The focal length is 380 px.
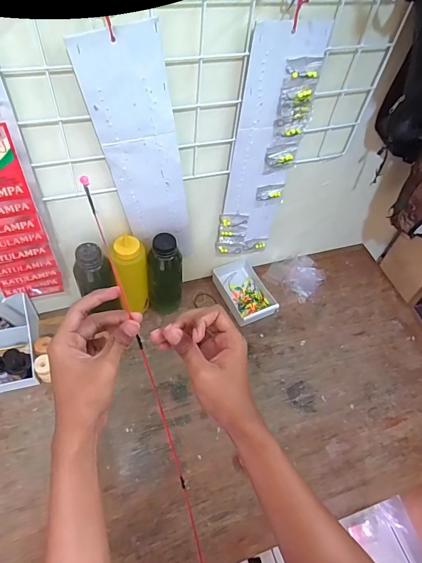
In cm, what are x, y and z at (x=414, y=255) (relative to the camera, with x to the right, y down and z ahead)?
(47.4, -6.0, 88.3)

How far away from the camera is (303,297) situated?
0.82m

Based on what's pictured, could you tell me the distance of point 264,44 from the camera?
0.45 m

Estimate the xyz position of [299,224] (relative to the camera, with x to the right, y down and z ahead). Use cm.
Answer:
(19.9, -12.8, 85.2)

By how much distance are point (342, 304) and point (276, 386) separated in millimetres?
241

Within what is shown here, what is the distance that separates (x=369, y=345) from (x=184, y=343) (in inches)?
20.34

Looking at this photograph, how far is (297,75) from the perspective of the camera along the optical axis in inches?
19.07

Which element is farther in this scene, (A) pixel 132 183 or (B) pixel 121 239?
(B) pixel 121 239

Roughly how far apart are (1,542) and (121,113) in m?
0.61

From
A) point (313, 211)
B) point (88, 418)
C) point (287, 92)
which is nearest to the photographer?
point (88, 418)

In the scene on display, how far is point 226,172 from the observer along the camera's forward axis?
601 mm

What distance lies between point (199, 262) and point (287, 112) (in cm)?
34.4

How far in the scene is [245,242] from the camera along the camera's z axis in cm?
73.4

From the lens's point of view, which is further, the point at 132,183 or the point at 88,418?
the point at 132,183

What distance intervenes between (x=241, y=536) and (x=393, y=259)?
71.4 cm

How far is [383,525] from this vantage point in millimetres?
1200

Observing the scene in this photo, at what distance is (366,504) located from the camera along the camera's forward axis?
1.967 feet

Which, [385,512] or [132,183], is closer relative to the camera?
[132,183]

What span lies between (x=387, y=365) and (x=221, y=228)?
419mm

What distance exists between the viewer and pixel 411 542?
1175mm

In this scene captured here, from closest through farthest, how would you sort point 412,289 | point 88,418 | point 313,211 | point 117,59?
point 88,418 → point 117,59 → point 313,211 → point 412,289

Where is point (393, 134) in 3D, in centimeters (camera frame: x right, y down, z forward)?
(28.3, -22.8, 58.7)

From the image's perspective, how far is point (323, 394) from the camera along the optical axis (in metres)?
0.70
